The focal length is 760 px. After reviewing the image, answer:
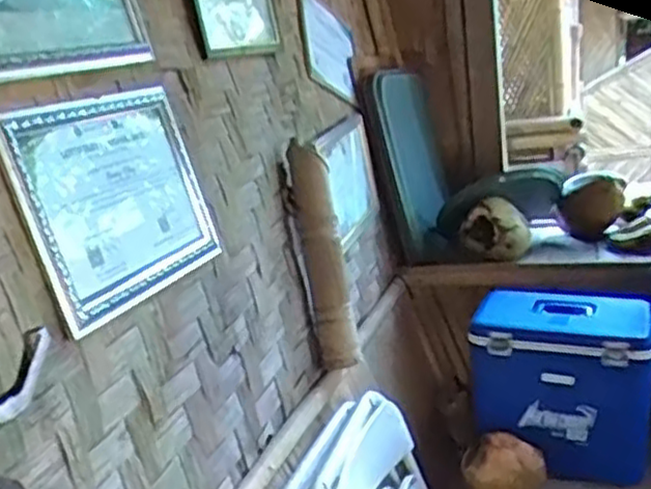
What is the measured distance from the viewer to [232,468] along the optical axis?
1.11 metres

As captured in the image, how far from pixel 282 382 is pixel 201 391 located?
0.815 ft

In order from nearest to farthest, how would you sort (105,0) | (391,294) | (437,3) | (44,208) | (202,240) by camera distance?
(44,208) → (105,0) → (202,240) → (391,294) → (437,3)

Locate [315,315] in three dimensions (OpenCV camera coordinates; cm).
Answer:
(-1.9, 13.5, 144.8)

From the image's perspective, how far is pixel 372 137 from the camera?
1968mm

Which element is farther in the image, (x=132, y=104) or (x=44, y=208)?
(x=132, y=104)

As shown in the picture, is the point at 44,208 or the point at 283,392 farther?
the point at 283,392

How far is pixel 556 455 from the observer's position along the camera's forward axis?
154.3cm

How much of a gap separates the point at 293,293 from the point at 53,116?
0.62m

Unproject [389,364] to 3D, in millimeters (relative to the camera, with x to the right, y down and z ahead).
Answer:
(158, 298, 1865)

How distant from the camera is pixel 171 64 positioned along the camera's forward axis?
1.19 m

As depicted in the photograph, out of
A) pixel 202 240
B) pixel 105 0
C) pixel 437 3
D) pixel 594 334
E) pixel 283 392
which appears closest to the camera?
pixel 105 0

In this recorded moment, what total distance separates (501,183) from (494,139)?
28.9cm

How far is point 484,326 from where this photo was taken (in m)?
1.60

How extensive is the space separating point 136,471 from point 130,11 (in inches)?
24.93

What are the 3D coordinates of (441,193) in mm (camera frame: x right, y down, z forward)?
(325, -143, 2128)

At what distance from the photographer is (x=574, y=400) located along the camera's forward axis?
5.050ft

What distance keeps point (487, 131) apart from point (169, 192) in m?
1.48

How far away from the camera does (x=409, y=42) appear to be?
2327 mm

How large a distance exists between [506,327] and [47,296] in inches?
40.43

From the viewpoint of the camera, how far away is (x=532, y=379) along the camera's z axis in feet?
5.19

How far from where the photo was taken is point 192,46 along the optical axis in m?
1.24

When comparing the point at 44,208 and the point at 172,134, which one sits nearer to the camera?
the point at 44,208
